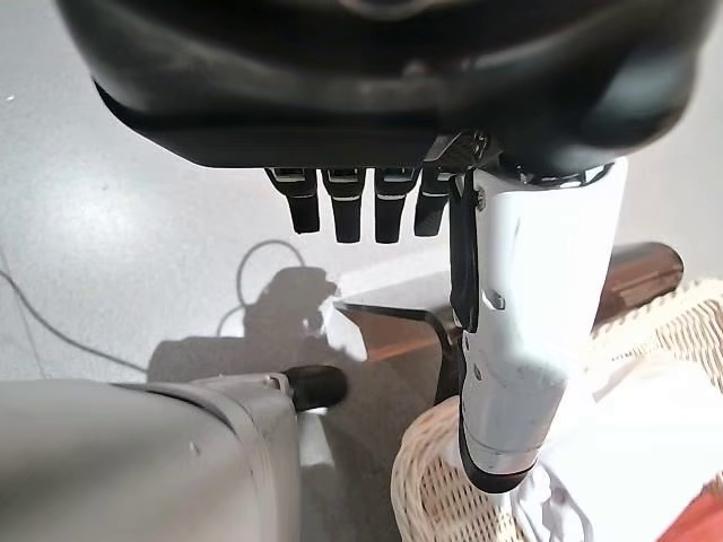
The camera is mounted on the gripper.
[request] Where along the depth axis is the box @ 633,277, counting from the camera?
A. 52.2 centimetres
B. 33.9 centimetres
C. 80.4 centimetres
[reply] B
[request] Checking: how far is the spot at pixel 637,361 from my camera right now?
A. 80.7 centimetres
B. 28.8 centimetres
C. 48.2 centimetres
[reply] B
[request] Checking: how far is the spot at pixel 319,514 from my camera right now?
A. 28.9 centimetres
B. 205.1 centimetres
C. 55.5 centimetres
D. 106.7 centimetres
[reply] C
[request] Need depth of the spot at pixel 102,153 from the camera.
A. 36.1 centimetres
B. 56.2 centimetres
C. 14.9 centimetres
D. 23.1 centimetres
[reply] B
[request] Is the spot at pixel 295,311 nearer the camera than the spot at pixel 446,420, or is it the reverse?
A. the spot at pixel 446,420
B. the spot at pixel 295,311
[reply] A
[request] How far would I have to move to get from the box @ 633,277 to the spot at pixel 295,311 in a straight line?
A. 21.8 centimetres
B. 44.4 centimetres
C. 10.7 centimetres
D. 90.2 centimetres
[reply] B
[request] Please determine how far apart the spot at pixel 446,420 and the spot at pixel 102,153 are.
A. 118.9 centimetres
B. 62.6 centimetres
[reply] B
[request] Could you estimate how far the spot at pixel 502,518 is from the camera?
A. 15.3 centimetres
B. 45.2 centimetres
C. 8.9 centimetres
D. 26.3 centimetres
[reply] D
